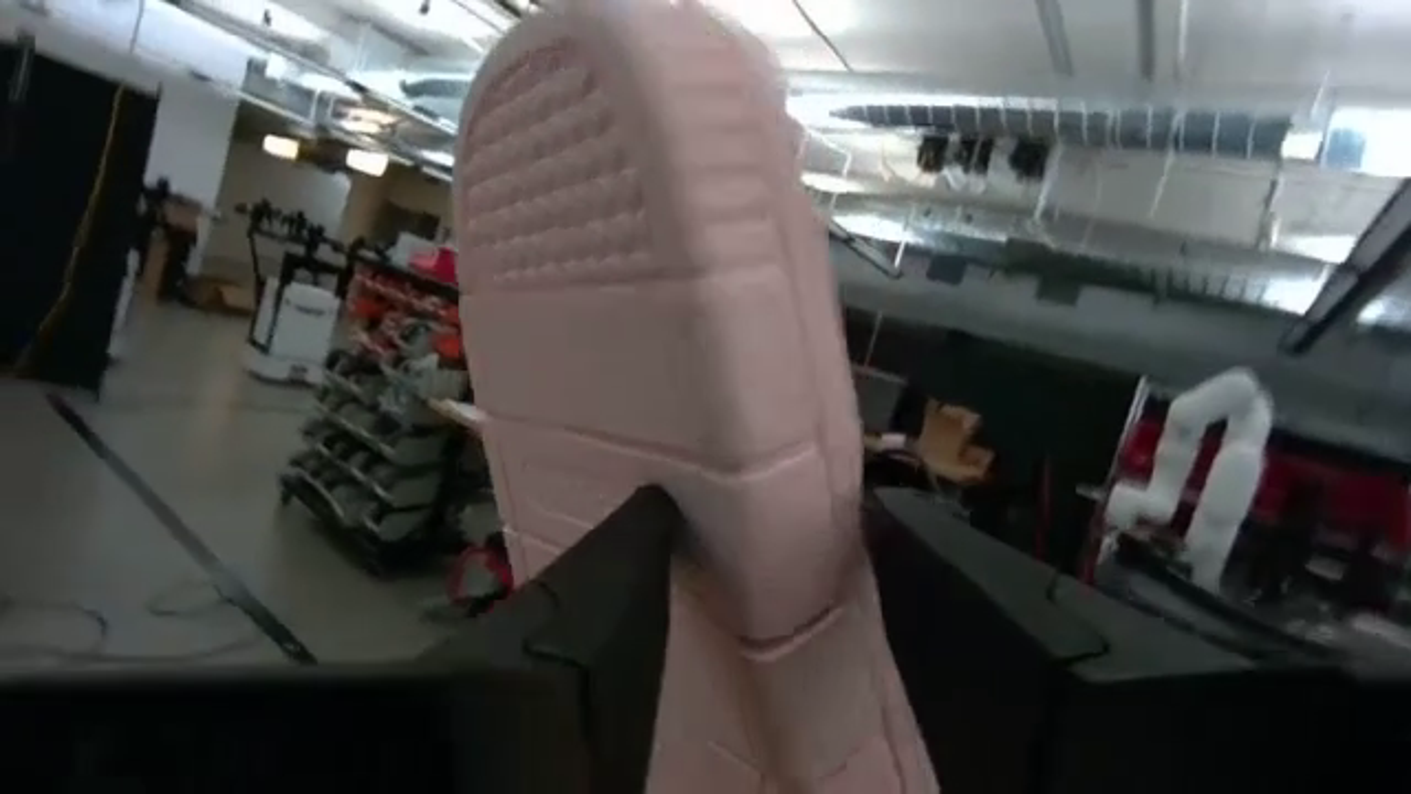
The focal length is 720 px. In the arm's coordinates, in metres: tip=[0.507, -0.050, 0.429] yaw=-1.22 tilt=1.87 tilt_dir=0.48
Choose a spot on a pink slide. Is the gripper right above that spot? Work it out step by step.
Pink slide: at (653, 329)
Where the gripper would land: (703, 703)
Offset right in the image ~ -0.028 m
Offset up in the image ~ -0.012 m, after correcting for the viewing angle (in raw pixels, the point is above the landing spot)
Image right, in the arm's axes = (cos(yaw), sin(yaw)) = (cos(-1.22), sin(-1.22)) = (0.344, -0.939)
Image up, in the arm's axes = (-sin(yaw), cos(yaw)) = (0.939, 0.344)
Move = offset right * image right + offset up * image up = -0.028 * (0.344, -0.939) + (-0.012) * (0.939, 0.344) = (-0.021, 0.022) m
Target = tip + move = (0.507, -0.050) + (-0.021, 0.022) = (0.486, -0.028) m
Distance to move = sqrt((-0.021)**2 + 0.022**2) = 0.030 m
Lined up (within 0.02 m)? 0.030 >= 0.02, so no
